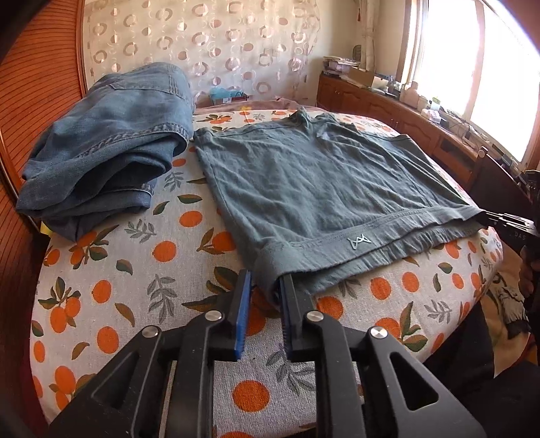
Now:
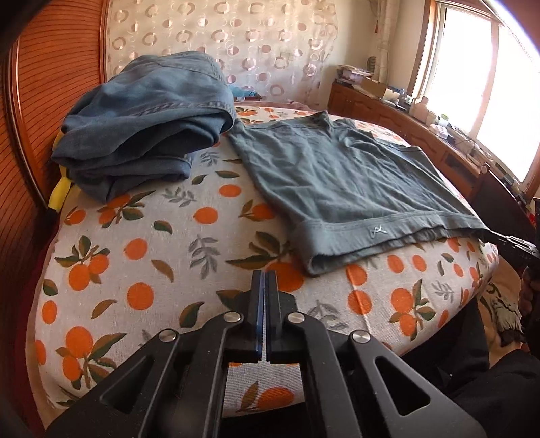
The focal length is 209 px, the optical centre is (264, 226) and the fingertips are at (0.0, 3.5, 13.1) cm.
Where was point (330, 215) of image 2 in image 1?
[303, 231]
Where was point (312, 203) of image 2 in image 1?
[283, 220]
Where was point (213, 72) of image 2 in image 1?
[168, 86]
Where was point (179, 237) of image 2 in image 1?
[139, 278]
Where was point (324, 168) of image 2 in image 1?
[298, 174]
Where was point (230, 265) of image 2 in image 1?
[186, 308]
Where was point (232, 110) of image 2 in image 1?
[183, 129]
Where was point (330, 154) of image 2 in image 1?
[307, 155]
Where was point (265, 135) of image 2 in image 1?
[235, 142]
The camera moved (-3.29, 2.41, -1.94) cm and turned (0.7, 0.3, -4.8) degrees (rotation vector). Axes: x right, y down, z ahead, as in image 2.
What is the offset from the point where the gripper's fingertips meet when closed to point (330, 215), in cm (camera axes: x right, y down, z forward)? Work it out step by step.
In image 1: (303, 231)
Lens distortion: too large to triangulate
Estimated depth ~ 17.9 cm
Right of the camera ~ 5.9 cm
Down from the camera ~ -0.9 cm
Offset = (right, down, depth) - fingertips = (5.9, -0.9, 17.9) - (0.0, 3.5, 13.1) = (5.9, -4.4, 4.8) cm
Between the fingers? no
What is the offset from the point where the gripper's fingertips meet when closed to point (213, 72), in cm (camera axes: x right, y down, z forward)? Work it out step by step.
In image 1: (168, 86)
Lens distortion: too large to triangulate
Estimated depth ~ 20.0 cm
Right of the camera ~ -6.4 cm
Down from the camera ~ -18.9 cm
Offset = (right, down, depth) - fingertips = (-6.4, -18.9, 20.0) - (0.0, 3.5, 13.1) = (-6.4, -22.4, 6.9) cm
Between the fingers? no
